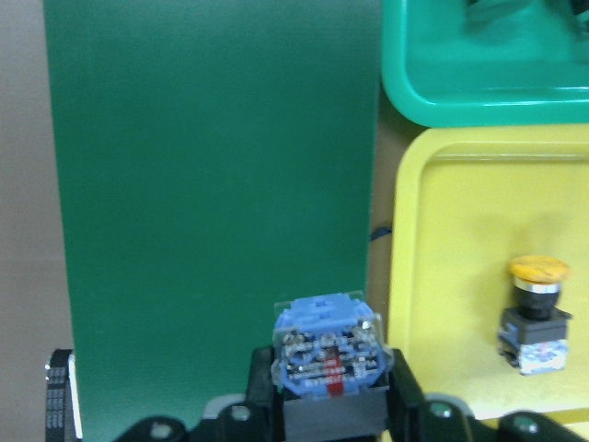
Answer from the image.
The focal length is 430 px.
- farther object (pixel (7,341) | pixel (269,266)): pixel (7,341)
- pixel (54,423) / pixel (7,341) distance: 7.9 cm
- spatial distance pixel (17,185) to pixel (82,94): 11.0 cm
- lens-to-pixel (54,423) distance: 23.5 cm
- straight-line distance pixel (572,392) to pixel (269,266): 29.4 cm
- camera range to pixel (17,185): 26.3 cm
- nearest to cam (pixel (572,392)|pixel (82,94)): pixel (82,94)
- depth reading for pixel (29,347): 28.2 cm
